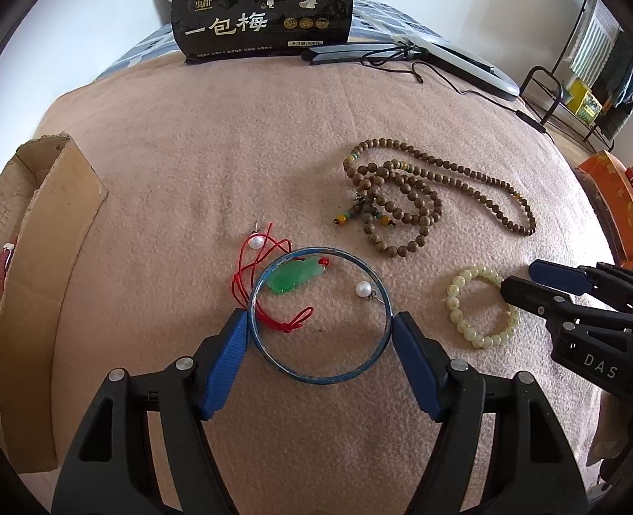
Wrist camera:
Pixel (473, 339) has a depth from the camera of 12.0 cm.
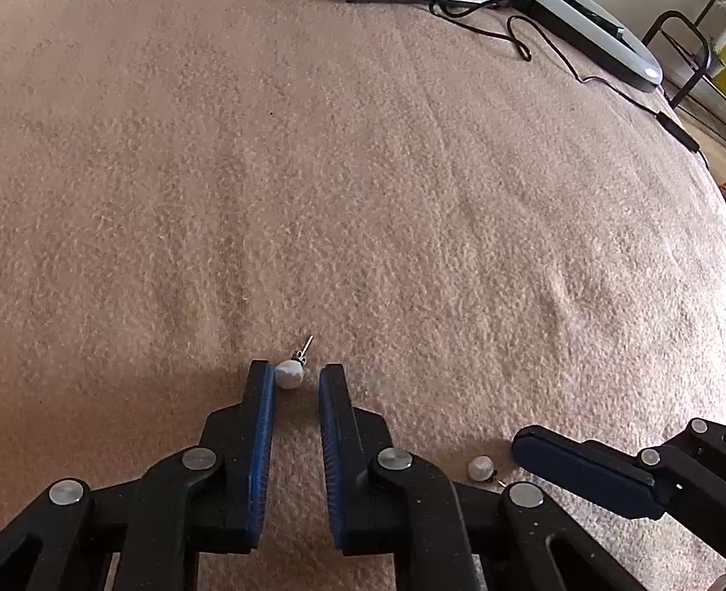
Pixel (189, 458) has a depth from the camera of 7.5 cm.
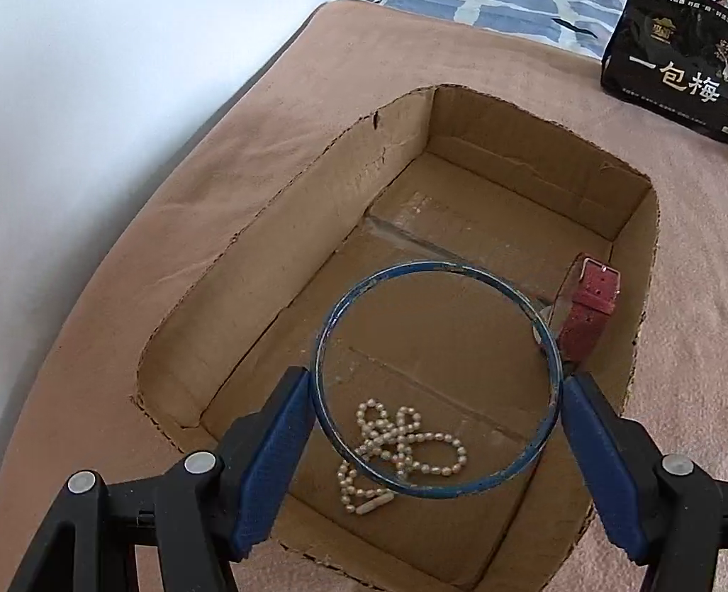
Pixel (702, 106) has a depth from the camera of 32.8 cm.
